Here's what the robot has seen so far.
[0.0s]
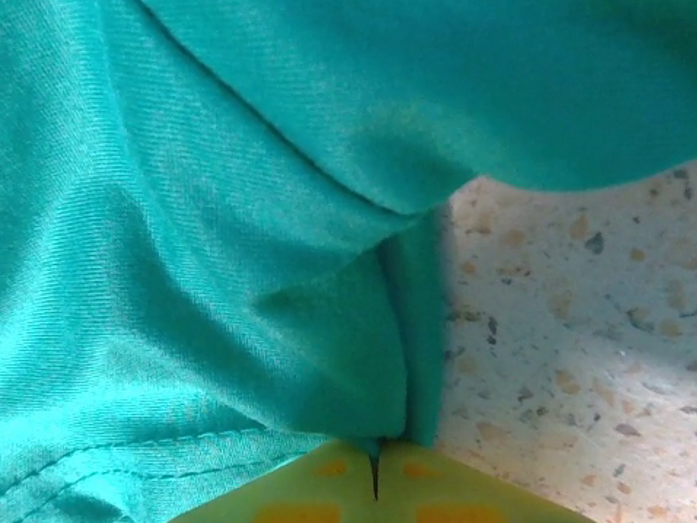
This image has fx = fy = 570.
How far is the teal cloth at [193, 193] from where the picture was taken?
Roughly 70mm.

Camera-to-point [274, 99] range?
Roughly 63mm.

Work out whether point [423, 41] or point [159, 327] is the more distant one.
Point [159, 327].

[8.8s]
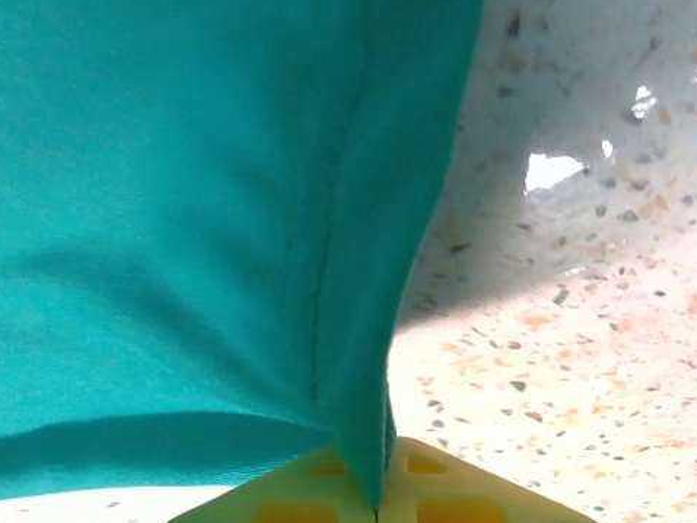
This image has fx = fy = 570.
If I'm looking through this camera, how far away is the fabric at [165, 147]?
Roughly 86mm.

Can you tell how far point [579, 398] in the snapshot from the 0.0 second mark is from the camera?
Roughly 75mm.

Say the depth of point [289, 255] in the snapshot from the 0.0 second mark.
Roughly 72mm.

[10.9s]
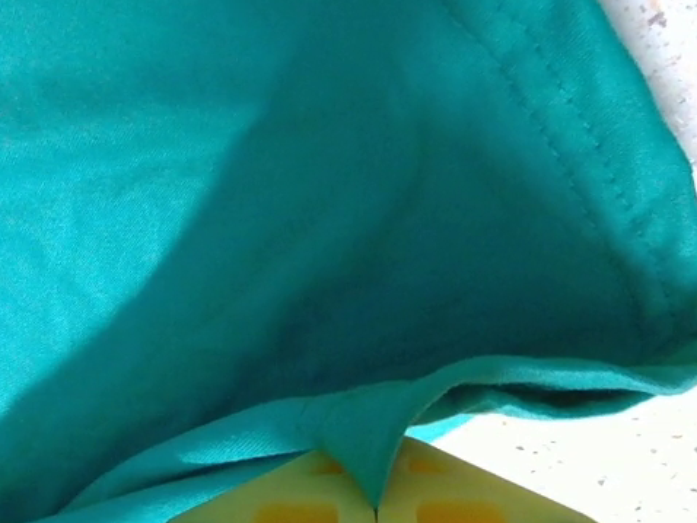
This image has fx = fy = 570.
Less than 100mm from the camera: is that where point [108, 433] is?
No.

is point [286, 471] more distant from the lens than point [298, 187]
No.

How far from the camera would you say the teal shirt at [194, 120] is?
Roughly 115mm.

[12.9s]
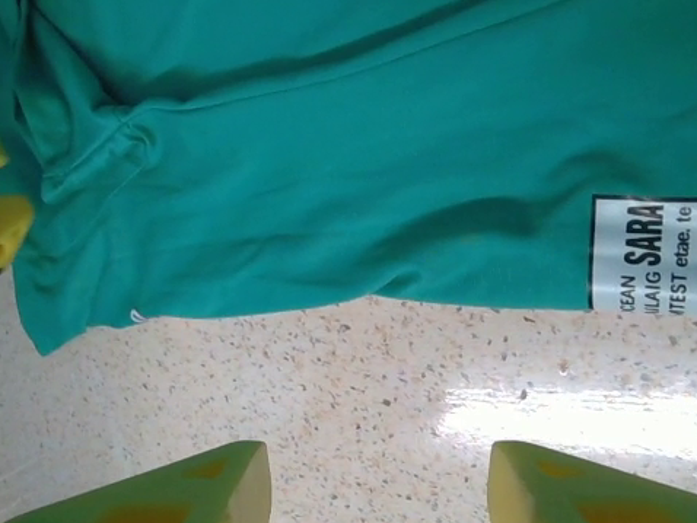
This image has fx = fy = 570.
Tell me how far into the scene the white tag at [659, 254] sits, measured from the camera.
Roughly 163mm.

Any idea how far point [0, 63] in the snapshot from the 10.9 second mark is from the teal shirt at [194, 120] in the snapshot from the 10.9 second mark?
Roughly 40mm.

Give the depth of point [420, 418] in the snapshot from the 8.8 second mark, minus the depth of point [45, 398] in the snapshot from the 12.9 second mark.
-316mm.

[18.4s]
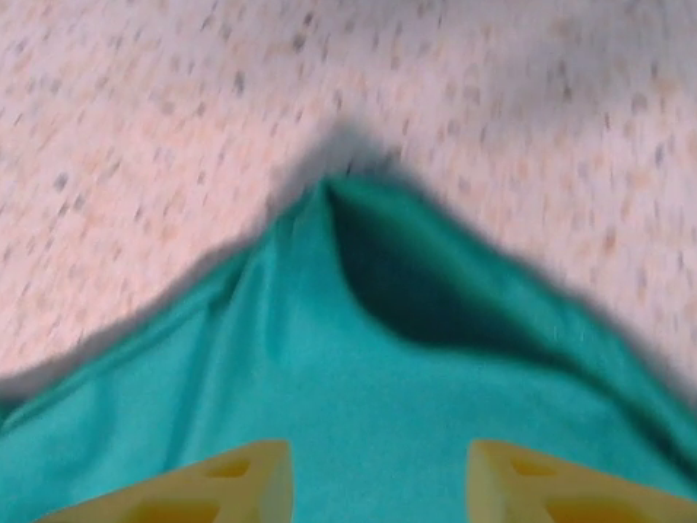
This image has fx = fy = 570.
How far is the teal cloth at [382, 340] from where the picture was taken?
Roughly 162mm.

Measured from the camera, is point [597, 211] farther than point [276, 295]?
No.

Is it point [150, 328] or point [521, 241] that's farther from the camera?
Point [150, 328].

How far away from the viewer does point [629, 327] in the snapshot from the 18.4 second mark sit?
Roughly 143mm.

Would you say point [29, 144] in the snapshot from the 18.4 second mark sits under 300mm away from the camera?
Yes.

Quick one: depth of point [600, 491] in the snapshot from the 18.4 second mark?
Roughly 70mm.

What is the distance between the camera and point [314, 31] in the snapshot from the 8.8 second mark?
Roughly 73mm.

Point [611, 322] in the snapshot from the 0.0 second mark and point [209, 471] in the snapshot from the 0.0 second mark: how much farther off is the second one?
Roughly 30mm.

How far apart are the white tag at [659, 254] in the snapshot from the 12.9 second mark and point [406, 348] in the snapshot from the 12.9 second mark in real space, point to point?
Roughly 103mm.

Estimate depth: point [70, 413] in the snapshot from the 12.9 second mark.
Roughly 421mm.

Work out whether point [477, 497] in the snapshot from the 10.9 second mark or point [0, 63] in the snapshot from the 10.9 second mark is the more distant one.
Point [0, 63] in the snapshot from the 10.9 second mark.

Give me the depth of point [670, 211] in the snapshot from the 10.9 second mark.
Roughly 105mm.

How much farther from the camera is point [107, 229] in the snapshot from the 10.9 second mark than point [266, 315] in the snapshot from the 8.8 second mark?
34mm.

